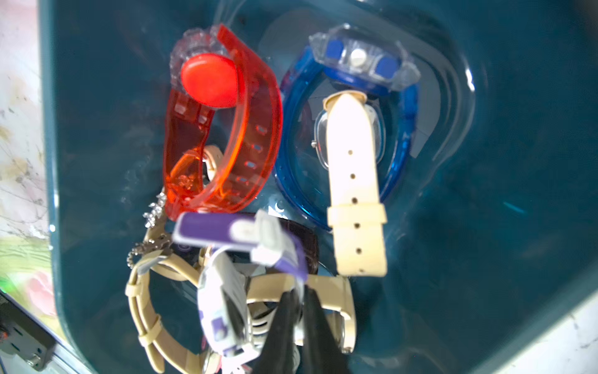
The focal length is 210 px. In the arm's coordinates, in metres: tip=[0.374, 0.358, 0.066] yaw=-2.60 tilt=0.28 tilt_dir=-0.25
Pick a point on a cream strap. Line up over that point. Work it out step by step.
Cream strap: pixel (356, 211)
Spot straight below the gripper: (297, 302)
Offset right in the image: about 0.020 m
Offset up in the image: about 0.050 m
Image right, in the arm's axes = (cos(yaw), sin(yaw)) = (cos(-2.60), sin(-2.60)) = (-0.857, -0.516)
Image up, in the arm's axes = (-sin(yaw), cos(yaw)) = (0.516, -0.857)
Move = offset right * image right + offset up * image up = 0.020 * (-0.857, -0.516) + 0.050 * (0.516, -0.857) = (0.009, -0.053) m
New position = tip + move = (0.374, 0.358) + (0.009, -0.053) = (0.383, 0.305) m
Distance to move = sqrt(0.009^2 + (-0.053)^2) = 0.054 m
Already lined up (within 0.02 m)? 0.054 >= 0.02, so no
